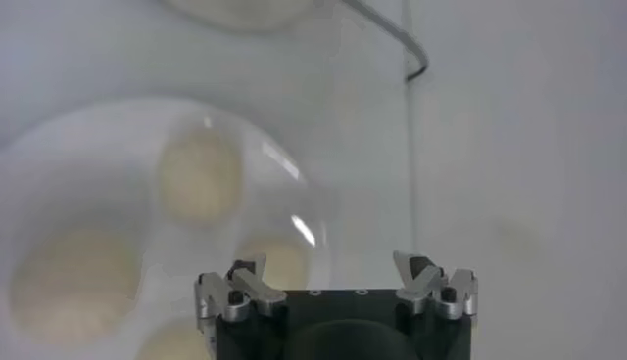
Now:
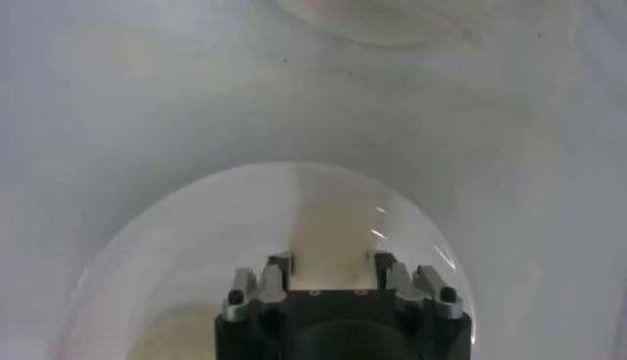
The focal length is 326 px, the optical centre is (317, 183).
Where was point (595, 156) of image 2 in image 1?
[391, 102]
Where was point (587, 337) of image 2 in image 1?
[405, 226]
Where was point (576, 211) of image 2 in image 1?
[385, 138]
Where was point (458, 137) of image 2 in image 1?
[302, 82]
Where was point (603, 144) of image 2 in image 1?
[394, 95]
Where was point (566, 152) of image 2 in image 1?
[373, 98]
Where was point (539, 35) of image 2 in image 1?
[345, 20]
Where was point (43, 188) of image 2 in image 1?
out of view
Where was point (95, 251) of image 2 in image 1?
out of view
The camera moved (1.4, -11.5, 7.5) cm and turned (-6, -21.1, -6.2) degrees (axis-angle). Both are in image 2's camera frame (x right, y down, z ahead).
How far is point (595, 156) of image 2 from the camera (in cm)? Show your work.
Same point in image 1: (391, 102)
Lens distortion: small
Without the rotation = (391, 102) rotated by (6, 21.1, 6.2) degrees = (555, 63)
Shift in y = 63 − 156 = -93 px
Pixels from centre = 63 − 183 = -120 px
Depth = (focal length × move down − pixels from centre × move ahead) / shift = (326 × (-11.5) − (-120) × 7.5) / (-93) = (-3749 − (-900)) / (-93) = -2849 / (-93) = 30.6 cm
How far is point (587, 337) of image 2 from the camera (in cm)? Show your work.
Same point in image 1: (405, 226)
Lens distortion: small
Without the rotation = (405, 226) rotated by (6, 21.1, 6.2) degrees = (549, 214)
Shift in y = 214 − 337 = -123 px
Pixels from centre = 214 − 183 = 31 px
Depth = (focal length × move down − pixels from centre × move ahead) / shift = (326 × (-11.5) − 31 × 7.5) / (-123) = (-3749 − 232.5) / (-123) = -3981.5 / (-123) = 32.4 cm
